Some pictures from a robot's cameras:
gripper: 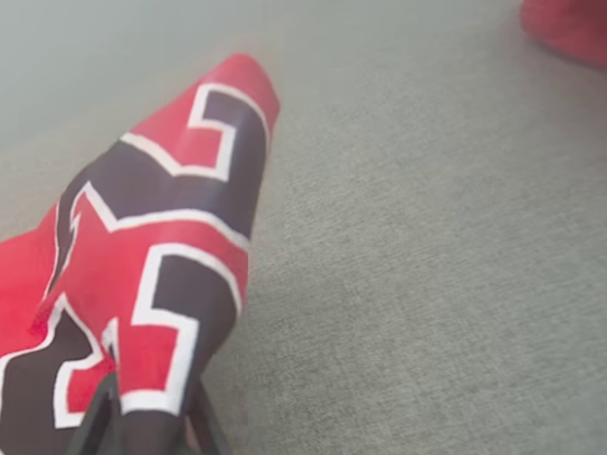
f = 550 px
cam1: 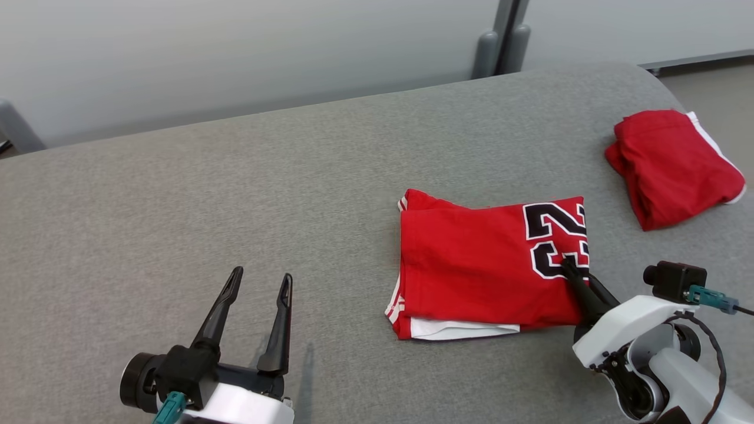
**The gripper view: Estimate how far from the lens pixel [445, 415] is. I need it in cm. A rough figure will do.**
16

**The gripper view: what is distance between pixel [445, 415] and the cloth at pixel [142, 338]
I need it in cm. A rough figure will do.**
10

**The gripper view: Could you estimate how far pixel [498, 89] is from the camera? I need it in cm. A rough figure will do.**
26

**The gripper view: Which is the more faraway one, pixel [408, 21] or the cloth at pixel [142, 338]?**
pixel [408, 21]

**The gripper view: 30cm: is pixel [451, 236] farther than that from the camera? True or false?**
false

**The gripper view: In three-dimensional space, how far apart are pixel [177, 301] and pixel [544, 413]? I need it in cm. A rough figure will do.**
11

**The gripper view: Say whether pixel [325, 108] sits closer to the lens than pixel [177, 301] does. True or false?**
false

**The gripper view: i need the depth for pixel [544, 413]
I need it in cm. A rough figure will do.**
15

